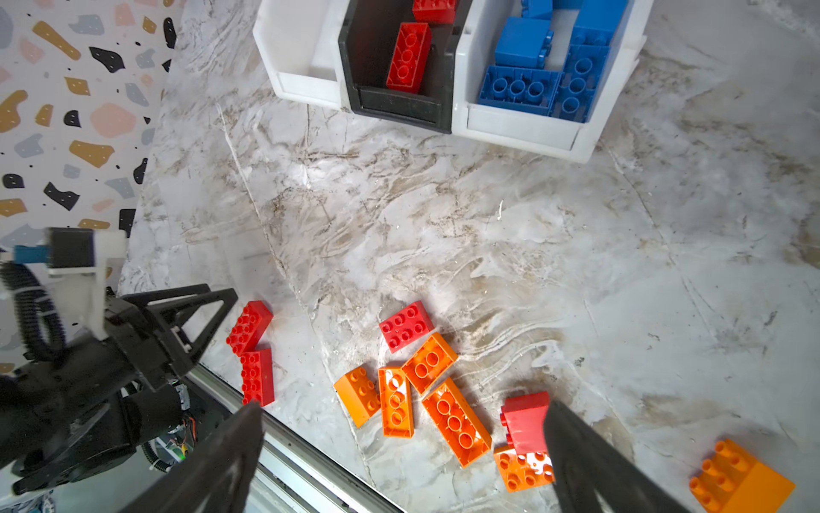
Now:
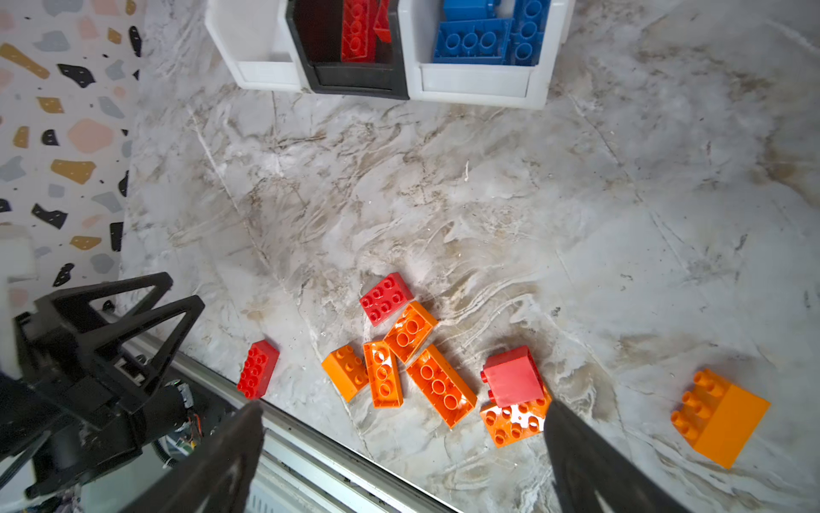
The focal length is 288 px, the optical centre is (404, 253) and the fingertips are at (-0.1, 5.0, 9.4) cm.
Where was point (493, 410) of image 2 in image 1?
[508, 453]
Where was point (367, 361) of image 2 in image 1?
[380, 386]
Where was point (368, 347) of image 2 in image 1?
[383, 372]
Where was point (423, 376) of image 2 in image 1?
[439, 411]
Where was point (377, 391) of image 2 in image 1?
[388, 418]
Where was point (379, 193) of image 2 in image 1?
[407, 219]
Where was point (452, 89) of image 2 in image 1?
[496, 131]
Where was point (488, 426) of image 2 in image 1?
[501, 469]
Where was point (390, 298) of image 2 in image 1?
[412, 327]
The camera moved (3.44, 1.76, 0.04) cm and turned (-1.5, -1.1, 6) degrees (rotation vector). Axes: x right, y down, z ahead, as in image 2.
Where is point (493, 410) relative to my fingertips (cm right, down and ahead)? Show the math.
Match in image 1: (508, 453)
Lens distortion: small
Without the rotation = (508, 453) rotated by (1.5, 1.1, -6) degrees = (532, 431)
Shift in x = 532 - 493 = 39 px
Pixels from centre = 532 - 404 = 128 px
Depth = (focal length × move right - pixels from centre × move ahead) / shift = (288 × 3.44 - 128 × 0.04) / 39 = (990.72 - 5.12) / 39 = 985.6 / 39 = 25.3 cm
Right of the camera ≈ 7.9 cm
Down from the camera ≈ 12.9 cm
Offset = (right, down, depth) - fingertips = (7.9, 12.9, 25.3) - (-0.1, 5.0, 9.4) = (8.0, 7.9, 15.9) cm
Would the fingertips close on that exact spot? no
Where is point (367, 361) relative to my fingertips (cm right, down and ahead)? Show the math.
Match in image 1: (380, 386)
Lens distortion: small
Without the rotation = (380, 386) rotated by (1.5, 1.1, -6) degrees = (399, 378)
Shift in x = 399 - 367 = 32 px
Pixels from centre = 399 - 404 = -5 px
Depth = (focal length × move right - pixels from centre × move ahead) / shift = (288 × 3.44 - (-5) × 0.04) / 32 = (990.72 - (-0.2)) / 32 = 990.92 / 32 = 31.0 cm
Right of the camera ≈ -3.9 cm
Down from the camera ≈ 10.8 cm
Offset = (right, down, depth) - fingertips = (-3.9, 10.8, 31.0) - (-0.1, 5.0, 9.4) = (-3.8, 5.8, 21.6) cm
Would the fingertips close on that exact spot? no
